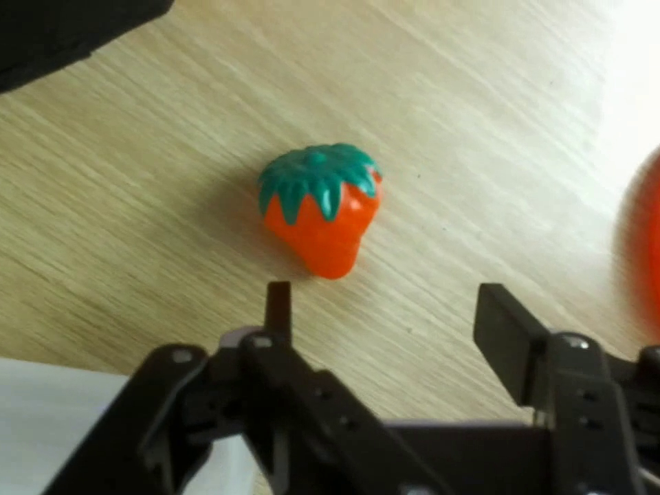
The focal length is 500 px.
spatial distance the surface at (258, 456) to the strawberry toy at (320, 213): 0.079 m
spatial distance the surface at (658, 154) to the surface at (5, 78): 0.277 m
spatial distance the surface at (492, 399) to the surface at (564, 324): 0.048 m
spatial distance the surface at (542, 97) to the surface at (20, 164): 0.214 m
